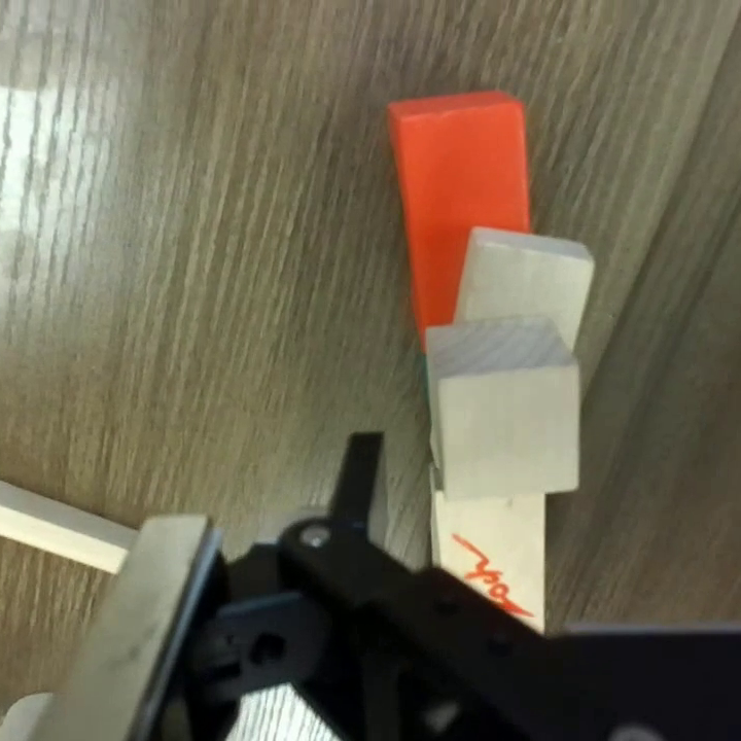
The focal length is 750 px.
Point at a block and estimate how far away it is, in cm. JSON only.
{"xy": [457, 132], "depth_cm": 17.0}
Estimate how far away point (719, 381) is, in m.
0.24
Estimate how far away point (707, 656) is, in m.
0.09
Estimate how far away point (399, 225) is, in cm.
20.8
